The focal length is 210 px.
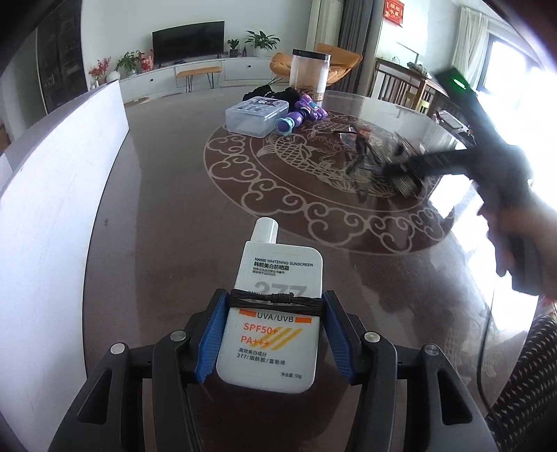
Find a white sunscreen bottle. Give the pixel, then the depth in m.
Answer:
(279,264), 0.120 m

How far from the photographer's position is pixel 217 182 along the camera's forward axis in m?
0.197

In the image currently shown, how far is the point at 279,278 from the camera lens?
0.379 ft

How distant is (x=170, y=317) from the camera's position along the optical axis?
0.119 m

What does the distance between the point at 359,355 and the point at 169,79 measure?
2973 millimetres

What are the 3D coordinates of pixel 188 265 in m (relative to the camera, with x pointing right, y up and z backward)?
(-0.059, -0.017, -0.142)

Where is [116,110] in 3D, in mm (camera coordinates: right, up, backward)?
(-232, 195, -208)

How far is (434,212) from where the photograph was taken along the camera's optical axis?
0.679ft

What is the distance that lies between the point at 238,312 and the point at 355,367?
63 mm

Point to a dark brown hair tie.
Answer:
(265, 300)

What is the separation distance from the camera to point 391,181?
0.743 feet

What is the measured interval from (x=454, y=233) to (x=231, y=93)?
49.8cm

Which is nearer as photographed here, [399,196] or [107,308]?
[107,308]

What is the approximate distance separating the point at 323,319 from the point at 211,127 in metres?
0.294

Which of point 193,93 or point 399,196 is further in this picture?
point 193,93

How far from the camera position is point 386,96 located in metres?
1.788

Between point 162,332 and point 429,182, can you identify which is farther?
point 429,182

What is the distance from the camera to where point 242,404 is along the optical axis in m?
0.093

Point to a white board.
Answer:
[52,209]

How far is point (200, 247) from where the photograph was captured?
0.498 feet
